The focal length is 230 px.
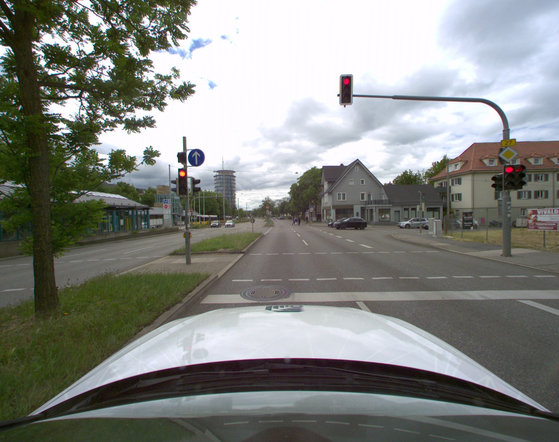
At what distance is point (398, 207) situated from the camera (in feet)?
129

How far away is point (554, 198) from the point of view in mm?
39041

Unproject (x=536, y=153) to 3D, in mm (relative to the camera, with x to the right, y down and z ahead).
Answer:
(44668, -11599, 39717)

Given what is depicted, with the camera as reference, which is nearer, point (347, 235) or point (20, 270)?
point (20, 270)

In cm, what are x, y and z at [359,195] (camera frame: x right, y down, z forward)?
(1518, -479, 4343)

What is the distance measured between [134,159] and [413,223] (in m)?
36.5

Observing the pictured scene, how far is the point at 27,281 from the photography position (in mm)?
6421

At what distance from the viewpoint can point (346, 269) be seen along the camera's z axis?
6746 millimetres

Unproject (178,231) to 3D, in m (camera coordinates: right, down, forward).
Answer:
(-14.67, 1.56, 33.82)

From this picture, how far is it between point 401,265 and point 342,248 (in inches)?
159

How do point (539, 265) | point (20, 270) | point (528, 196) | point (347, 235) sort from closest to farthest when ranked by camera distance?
point (539, 265) → point (20, 270) → point (347, 235) → point (528, 196)

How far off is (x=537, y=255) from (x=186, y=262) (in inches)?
477

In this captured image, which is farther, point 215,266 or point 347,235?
point 347,235

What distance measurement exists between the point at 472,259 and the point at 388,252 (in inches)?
112

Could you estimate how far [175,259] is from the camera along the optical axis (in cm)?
877

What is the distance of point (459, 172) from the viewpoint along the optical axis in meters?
40.8

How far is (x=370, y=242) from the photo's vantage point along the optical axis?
14.0m

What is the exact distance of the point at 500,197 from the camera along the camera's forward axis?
39.3 m

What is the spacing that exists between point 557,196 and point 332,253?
178 feet

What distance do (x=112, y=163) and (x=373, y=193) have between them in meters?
44.6

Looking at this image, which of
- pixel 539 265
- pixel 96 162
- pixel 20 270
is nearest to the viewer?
pixel 96 162

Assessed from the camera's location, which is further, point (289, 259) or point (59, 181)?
point (289, 259)

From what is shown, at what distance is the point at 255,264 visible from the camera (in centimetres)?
765
